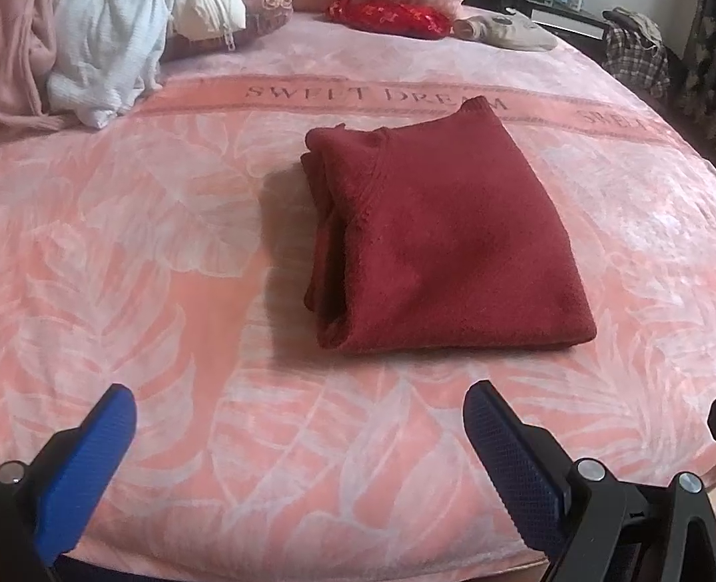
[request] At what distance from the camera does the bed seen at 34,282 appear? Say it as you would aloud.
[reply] Thirty-one centimetres
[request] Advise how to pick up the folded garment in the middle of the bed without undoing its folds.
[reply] Grip all of its layers together along a folded edge and lift it slowly, keeping it level.
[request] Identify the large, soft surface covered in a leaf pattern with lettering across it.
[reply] It is a bed with a leaf-patterned cover.
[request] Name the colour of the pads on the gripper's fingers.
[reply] The pads on the gripper's fingers are blue.
